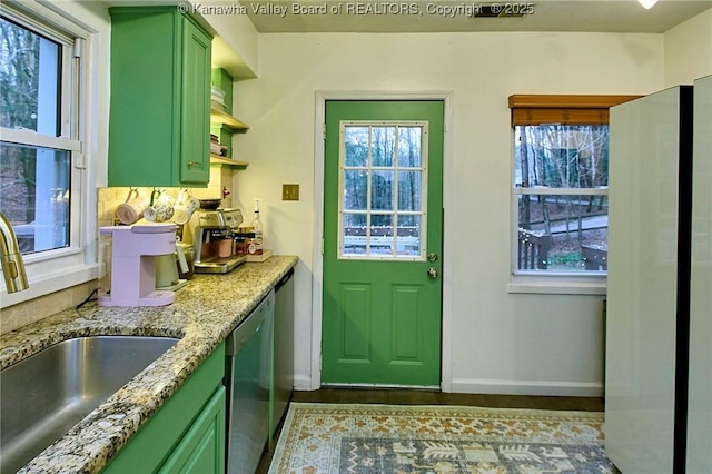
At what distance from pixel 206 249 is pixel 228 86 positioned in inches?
46.0

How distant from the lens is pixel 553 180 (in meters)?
2.89

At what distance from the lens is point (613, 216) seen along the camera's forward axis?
2.03 m

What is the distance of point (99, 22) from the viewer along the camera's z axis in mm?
1764

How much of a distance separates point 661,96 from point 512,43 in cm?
135

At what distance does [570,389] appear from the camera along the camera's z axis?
2893 millimetres

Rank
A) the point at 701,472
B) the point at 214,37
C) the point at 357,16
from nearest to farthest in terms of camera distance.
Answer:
the point at 701,472 < the point at 214,37 < the point at 357,16

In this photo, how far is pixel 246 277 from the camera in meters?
2.15

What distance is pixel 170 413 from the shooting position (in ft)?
3.35

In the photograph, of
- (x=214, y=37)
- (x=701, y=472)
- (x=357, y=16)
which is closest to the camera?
(x=701, y=472)

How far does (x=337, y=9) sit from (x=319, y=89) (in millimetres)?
523

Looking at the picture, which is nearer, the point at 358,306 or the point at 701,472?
the point at 701,472

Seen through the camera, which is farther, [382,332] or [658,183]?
[382,332]

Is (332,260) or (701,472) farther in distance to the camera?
(332,260)

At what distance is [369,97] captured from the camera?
288 cm

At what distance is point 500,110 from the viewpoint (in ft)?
9.37

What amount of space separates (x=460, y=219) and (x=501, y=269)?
1.47 ft

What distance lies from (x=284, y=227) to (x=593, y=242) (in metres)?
2.17

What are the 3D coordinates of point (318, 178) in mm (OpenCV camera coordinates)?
(-259, -406, 2924)

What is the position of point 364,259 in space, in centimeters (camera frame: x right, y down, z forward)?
(6, 16, 295)

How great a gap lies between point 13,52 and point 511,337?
299 cm

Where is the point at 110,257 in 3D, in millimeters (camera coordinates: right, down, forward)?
(-1038, 87, 1778)

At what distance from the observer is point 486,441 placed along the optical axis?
2.33m
